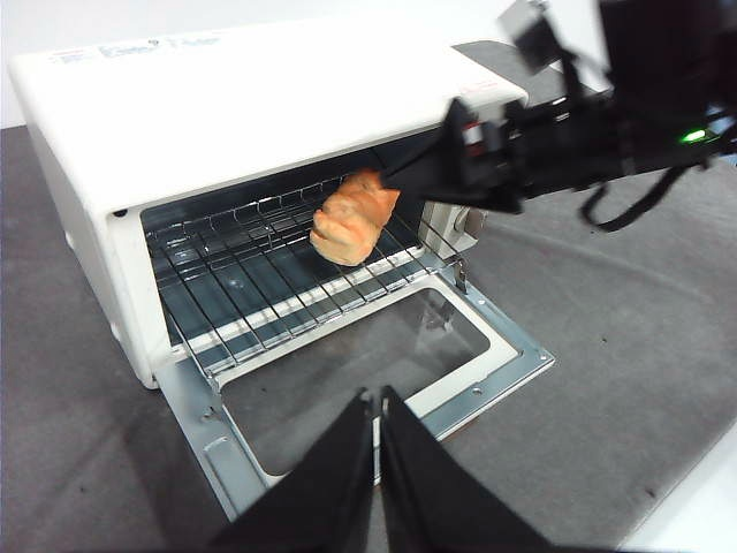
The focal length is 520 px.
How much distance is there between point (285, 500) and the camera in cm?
7.5

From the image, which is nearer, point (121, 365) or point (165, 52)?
point (165, 52)

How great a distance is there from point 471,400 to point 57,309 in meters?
0.370

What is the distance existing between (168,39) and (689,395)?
55.7 centimetres

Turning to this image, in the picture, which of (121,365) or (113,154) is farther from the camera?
(121,365)

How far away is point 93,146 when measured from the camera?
310 millimetres

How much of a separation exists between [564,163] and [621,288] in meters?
0.318

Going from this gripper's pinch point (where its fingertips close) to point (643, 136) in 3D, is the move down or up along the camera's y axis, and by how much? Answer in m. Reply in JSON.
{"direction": "up", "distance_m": 0.108}

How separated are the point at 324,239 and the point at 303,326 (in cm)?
8.1

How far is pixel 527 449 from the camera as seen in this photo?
0.434 metres

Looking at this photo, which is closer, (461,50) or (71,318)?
(71,318)

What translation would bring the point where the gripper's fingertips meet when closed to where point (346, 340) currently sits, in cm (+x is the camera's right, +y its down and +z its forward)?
(-3.0, 2.9, 36.4)

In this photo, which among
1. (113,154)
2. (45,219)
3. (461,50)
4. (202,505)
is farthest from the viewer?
(461,50)

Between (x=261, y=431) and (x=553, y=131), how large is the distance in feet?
0.998

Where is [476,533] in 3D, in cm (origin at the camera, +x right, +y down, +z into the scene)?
(1.3, 3.3, 6.7)

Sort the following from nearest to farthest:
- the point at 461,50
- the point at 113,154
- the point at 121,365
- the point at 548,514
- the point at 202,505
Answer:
the point at 113,154 < the point at 202,505 < the point at 548,514 < the point at 121,365 < the point at 461,50

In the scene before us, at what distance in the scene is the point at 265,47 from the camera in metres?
0.434

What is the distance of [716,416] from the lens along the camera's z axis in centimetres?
48.5

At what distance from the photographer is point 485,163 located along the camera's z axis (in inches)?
13.47

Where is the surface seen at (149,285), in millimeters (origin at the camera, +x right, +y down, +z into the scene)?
(-144, 5, 330)

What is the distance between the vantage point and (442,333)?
509 millimetres

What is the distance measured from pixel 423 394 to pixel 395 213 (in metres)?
0.177

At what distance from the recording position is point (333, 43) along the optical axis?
461 millimetres

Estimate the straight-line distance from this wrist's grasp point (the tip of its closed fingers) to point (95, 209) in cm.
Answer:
22.8

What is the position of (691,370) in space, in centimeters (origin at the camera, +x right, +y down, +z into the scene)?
(31.0, 9.2, 51.9)

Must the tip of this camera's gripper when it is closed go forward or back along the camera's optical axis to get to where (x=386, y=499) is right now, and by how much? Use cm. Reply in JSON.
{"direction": "back", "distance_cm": 2.1}

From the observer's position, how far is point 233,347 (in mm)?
428
